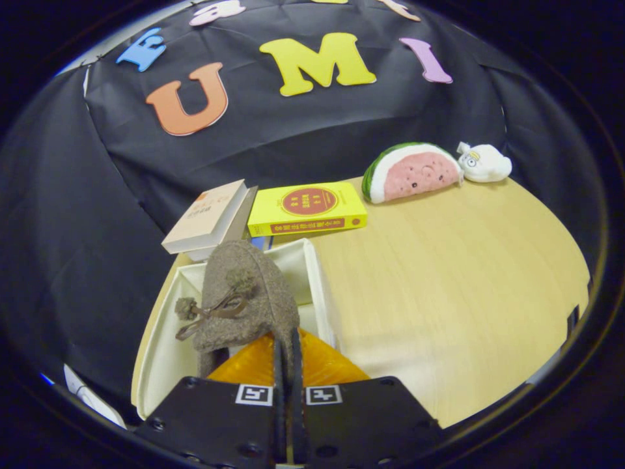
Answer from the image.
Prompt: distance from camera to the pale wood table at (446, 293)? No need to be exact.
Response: About 11 in.

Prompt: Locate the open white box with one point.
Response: (165, 352)

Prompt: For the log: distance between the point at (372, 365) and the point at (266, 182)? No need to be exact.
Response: Roughly 29 in in a straight line.

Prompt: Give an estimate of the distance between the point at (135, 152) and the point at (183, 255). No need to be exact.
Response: The distance is about 23 in.

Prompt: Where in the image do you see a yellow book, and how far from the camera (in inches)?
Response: (307, 209), 18 in

